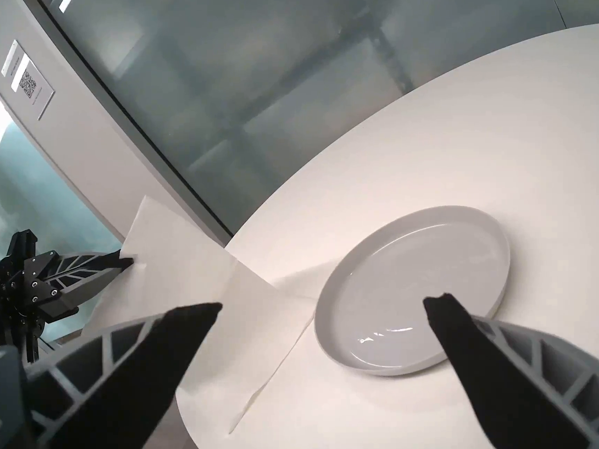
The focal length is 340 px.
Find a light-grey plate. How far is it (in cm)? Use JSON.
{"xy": [371, 325], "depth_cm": 29.3}
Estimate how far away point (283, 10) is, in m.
0.924
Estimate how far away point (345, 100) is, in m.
1.035
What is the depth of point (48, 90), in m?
1.167
